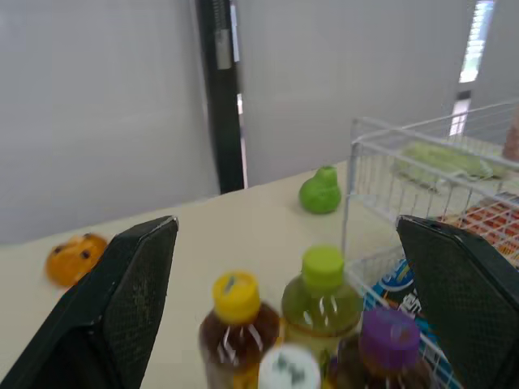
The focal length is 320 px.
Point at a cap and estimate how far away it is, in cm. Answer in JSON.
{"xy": [235, 291], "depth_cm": 21.4}
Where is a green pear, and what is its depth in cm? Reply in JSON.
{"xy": [319, 194], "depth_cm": 55.9}
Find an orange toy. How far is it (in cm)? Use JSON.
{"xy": [70, 259], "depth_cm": 42.8}
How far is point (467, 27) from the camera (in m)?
0.912
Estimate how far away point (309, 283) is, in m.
0.231
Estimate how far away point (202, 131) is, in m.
0.743
